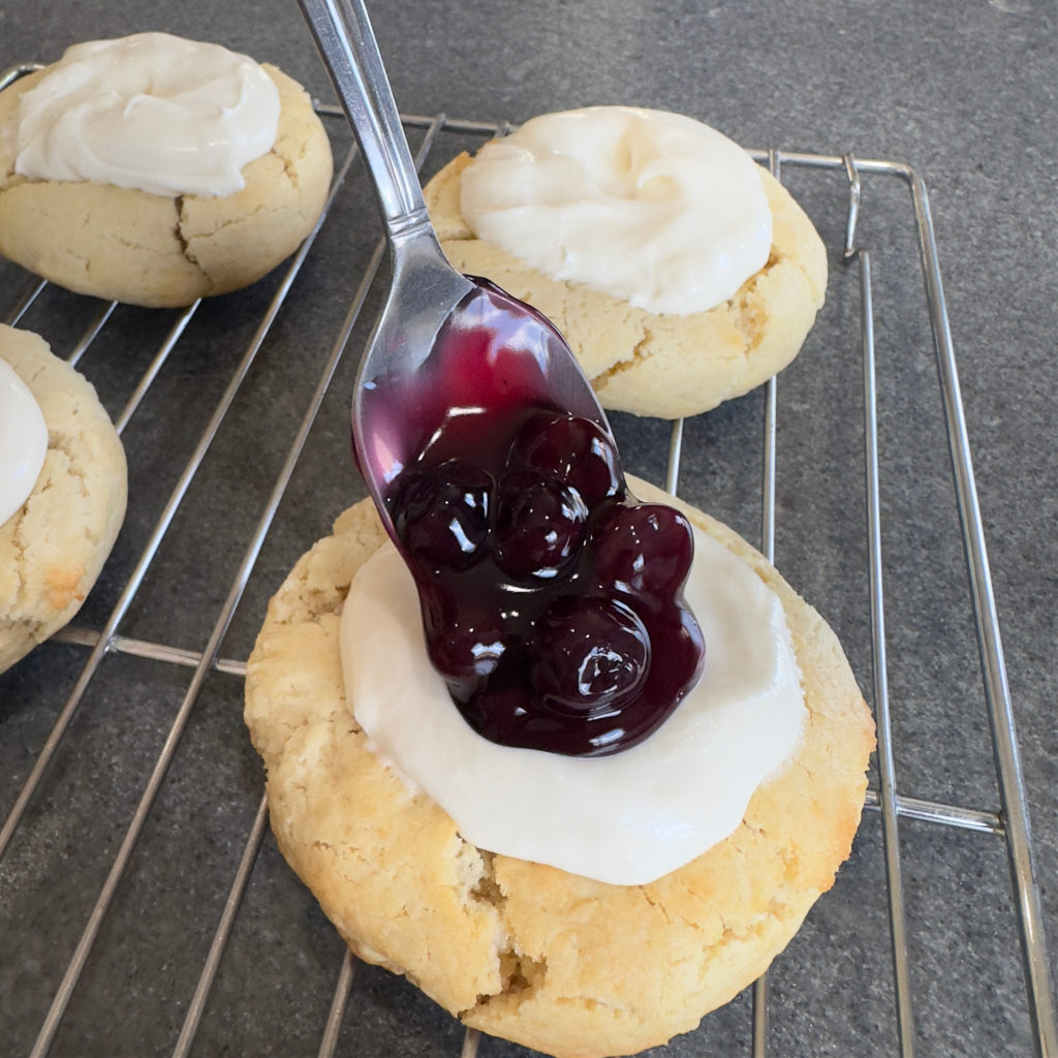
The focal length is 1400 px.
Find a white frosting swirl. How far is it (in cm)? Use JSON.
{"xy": [588, 794], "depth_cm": 17.4}
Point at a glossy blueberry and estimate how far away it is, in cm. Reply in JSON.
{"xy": [569, 455], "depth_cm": 18.4}
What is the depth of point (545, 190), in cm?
24.5
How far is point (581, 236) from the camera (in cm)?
23.8
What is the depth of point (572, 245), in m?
0.24
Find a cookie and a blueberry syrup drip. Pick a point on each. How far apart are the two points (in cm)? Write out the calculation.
Cookie: pixel (662, 341), depth: about 23.7 cm
Blueberry syrup drip: pixel (536, 558), depth: about 17.5 cm
Gap in the image plane: about 4.2 cm
Depth gap = 23.7 - 17.5 = 6.2 cm
Distance = sqrt(gap in the image plane^2 + depth gap^2) = sqrt(4.2^2 + 6.2^2) = 7.5 cm
